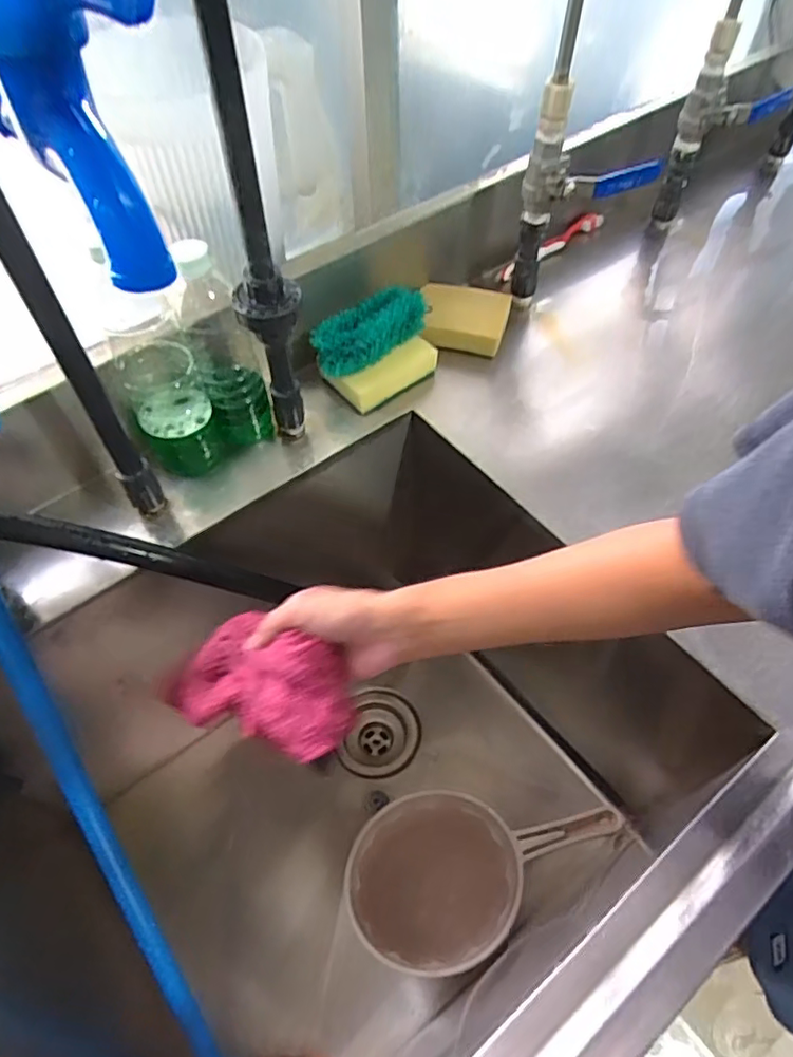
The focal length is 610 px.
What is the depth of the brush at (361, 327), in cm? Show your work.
Edge pixels: (316, 359), (425, 302)
True size across the line of sight ≈ 12.1 cm
Apparent size = √((425 − 316)² + (359 − 302)²) = 123 px
Distance from the camera = focal length × true size / apparent size = 610 × 12.1 / 123 = 60.0 cm
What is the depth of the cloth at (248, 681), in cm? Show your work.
Edge pixels: (186, 661), (348, 733)
True size across the line of sight ≈ 13.6 cm
Apparent size = √((348 − 186)² + (733 − 661)²) = 177 px
Distance from the camera = focal length × true size / apparent size = 610 × 13.6 / 177 = 46.9 cm
